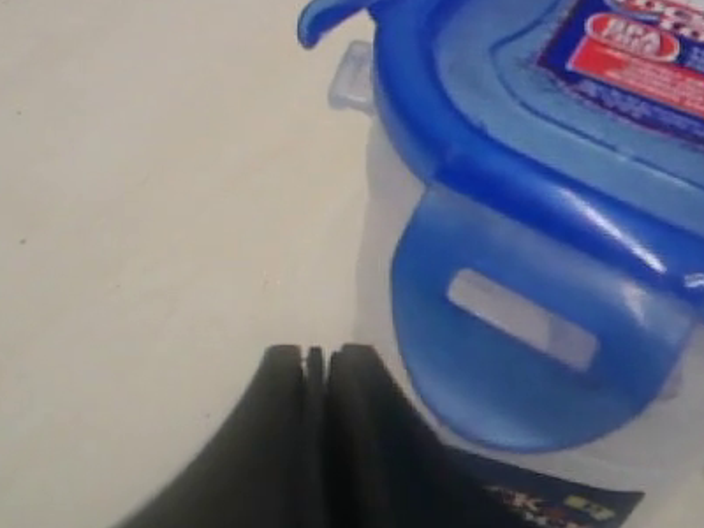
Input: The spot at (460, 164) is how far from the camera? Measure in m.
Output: 0.112 m
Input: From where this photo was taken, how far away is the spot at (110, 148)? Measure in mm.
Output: 353 mm
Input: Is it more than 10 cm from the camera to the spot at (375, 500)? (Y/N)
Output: N
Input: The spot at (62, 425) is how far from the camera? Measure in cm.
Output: 27.2 cm
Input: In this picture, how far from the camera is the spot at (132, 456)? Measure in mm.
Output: 268 mm
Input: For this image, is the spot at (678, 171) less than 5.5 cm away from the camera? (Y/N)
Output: N
